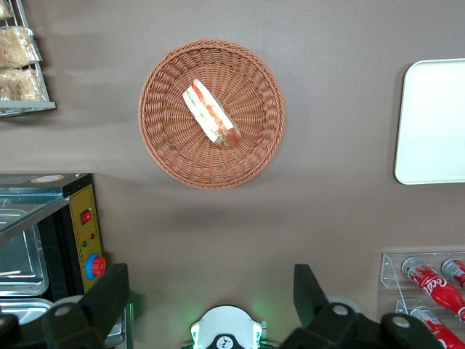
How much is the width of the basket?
11.4 inches
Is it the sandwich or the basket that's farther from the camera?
the basket
